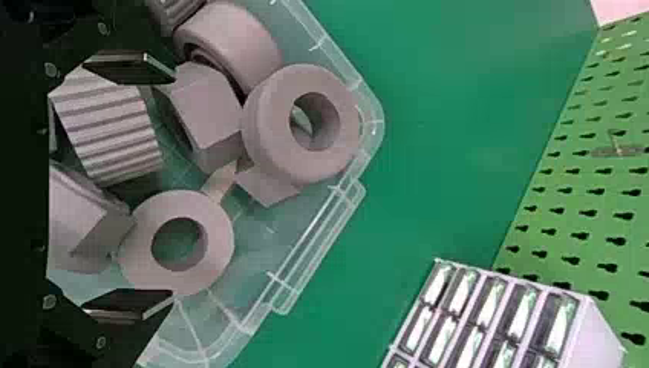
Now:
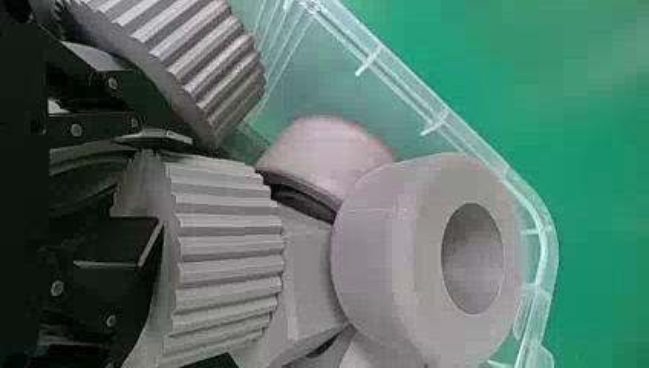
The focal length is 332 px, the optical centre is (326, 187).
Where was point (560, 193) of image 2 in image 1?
[443, 122]
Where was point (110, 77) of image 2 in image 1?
out of view
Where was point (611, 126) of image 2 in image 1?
[500, 77]
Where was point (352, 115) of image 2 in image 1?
[271, 30]
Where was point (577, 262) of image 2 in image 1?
[442, 173]
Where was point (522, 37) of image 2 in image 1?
out of view
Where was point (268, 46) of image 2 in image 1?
out of view
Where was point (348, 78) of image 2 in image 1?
[267, 4]
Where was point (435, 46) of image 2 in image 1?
out of view
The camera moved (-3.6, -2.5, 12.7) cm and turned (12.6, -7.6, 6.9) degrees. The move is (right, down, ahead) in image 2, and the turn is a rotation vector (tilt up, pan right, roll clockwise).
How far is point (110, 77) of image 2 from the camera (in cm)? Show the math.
In image 1: out of view, so can't triangulate
Depth ≈ 12.4 cm
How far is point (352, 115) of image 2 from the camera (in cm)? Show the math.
In image 1: (271, 30)
Lens distortion: small
Corrected for the turn = (271, 30) rotated by (-12.6, 7.6, -6.9) degrees = (305, 118)
Parallax in x = 305 - 352 = -47 px
Pixels from centre = 305 - 326 = -21 px
Depth = (focal length * move right - pixels from centre * move ahead) / parallax = (332 * (-3.6) - (-21) * 12.7) / (-47) = (-1195.2 - (-266.7)) / (-47) = -928.5 / (-47) = 19.8 cm
